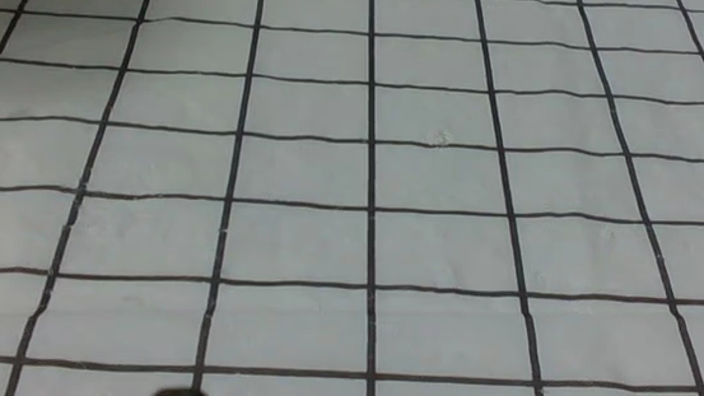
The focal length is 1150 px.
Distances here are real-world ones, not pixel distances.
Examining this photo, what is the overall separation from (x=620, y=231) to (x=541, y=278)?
0.041 metres

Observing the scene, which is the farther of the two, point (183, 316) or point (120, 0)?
point (120, 0)

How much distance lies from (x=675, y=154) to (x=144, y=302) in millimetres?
204

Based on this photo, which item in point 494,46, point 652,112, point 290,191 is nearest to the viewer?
point 290,191

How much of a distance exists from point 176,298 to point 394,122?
0.122 m

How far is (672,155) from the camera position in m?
0.426

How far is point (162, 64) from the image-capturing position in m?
0.457

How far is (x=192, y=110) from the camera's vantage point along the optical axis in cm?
43.0

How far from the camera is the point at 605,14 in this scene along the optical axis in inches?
20.13

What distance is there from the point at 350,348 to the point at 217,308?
0.138 feet

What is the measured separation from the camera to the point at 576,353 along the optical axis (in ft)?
1.116

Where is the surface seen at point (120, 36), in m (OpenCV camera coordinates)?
(-0.093, -0.065, 0.471)

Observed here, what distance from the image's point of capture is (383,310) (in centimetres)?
35.0

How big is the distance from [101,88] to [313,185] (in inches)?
3.86

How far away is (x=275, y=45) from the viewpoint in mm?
473

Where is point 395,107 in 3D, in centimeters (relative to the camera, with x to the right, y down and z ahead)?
(1.7, -3.5, 44.0)

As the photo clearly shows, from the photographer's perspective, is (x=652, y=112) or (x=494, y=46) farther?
(x=494, y=46)

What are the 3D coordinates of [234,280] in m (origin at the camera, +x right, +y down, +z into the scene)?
(-0.036, 0.025, 0.356)

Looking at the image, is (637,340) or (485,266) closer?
(637,340)

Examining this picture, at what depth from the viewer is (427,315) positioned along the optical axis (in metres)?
0.350

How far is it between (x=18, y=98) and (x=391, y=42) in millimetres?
149

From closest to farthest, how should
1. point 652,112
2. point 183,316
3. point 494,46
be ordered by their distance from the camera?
point 183,316 → point 652,112 → point 494,46

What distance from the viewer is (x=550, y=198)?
40.0cm
